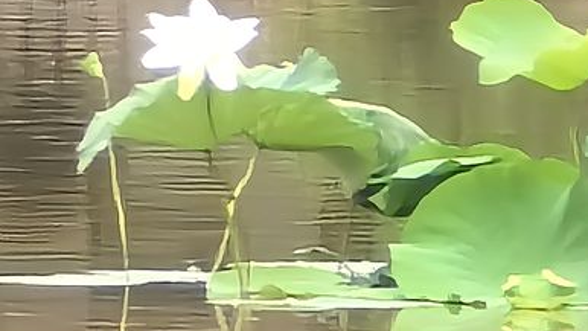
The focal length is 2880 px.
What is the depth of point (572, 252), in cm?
431.0
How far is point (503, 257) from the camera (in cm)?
429.1
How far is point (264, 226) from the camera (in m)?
4.591
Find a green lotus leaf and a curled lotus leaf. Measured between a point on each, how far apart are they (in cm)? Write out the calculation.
Green lotus leaf: pixel (261, 118), depth ≈ 437.7 cm
Curled lotus leaf: pixel (547, 38), depth ≈ 447.1 cm
Difference across the image ≈ 45.5 cm
Depth difference = 447.1 - 437.7 = 9.4 cm
Straight-line distance = √(difference across the image² + depth difference²) = √(45.5² + 9.4²) = 46.5 cm
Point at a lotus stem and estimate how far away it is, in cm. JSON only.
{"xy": [113, 160], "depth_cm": 458.5}
